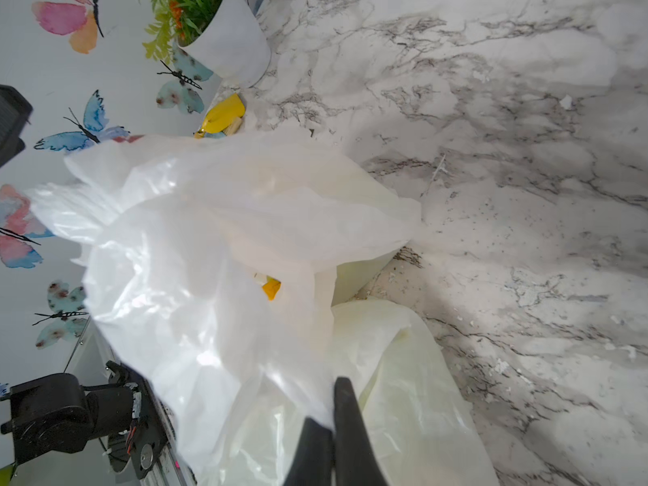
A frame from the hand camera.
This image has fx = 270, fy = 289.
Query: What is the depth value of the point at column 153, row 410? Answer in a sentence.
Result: The camera's distance to the point at column 153, row 410 comes out to 43.0 centimetres.
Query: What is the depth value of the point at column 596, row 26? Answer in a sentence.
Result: The camera's distance to the point at column 596, row 26 comes out to 24.1 centimetres.
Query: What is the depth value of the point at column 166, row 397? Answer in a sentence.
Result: The camera's distance to the point at column 166, row 397 comes out to 9.1 centimetres.
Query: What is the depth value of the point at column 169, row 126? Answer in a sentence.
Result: The camera's distance to the point at column 169, row 126 comes out to 60.0 centimetres.
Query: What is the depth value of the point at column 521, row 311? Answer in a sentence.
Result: The camera's distance to the point at column 521, row 311 comes out to 22.2 centimetres.
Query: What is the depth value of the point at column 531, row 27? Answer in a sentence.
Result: The camera's distance to the point at column 531, row 27 comes out to 27.1 centimetres.
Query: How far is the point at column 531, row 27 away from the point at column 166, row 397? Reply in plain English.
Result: Straight-line distance, the point at column 531, row 27 to the point at column 166, row 397: 40.4 centimetres.
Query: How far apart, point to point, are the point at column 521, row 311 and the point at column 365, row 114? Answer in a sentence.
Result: The point at column 365, row 114 lies at a distance from the point at column 521, row 311 of about 27.0 centimetres.
